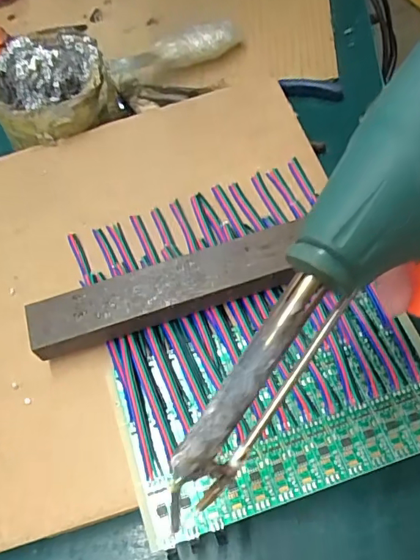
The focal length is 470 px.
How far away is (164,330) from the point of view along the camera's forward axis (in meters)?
0.262

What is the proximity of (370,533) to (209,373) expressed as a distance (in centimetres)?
12.1

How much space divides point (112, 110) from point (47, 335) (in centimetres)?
20.8

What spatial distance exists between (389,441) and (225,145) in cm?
22.1

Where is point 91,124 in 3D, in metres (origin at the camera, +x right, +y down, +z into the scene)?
(-0.083, -0.106, 0.361)

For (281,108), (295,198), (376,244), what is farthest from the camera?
(281,108)

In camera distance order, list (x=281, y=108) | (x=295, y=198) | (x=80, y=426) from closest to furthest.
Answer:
(x=80, y=426) → (x=295, y=198) → (x=281, y=108)

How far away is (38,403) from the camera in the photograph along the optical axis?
0.823 ft

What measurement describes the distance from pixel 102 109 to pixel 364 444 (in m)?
0.286

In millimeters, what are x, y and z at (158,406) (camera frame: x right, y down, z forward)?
(-27, 68, 241)

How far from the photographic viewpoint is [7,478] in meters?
0.232

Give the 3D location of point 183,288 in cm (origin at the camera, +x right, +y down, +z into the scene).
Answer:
(-1.4, 0.6, 25.6)

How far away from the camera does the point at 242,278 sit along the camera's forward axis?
0.255 m

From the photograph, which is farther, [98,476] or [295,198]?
[295,198]

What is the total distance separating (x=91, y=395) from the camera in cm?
25.1

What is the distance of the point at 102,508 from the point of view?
0.218 meters

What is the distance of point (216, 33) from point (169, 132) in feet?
0.396

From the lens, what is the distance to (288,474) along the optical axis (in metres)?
0.215

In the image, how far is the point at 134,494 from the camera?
0.220 m

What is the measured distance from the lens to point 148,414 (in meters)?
0.240

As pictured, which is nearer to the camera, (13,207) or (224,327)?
(224,327)

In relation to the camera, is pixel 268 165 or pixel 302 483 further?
pixel 268 165

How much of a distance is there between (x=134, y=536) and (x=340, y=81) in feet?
1.212
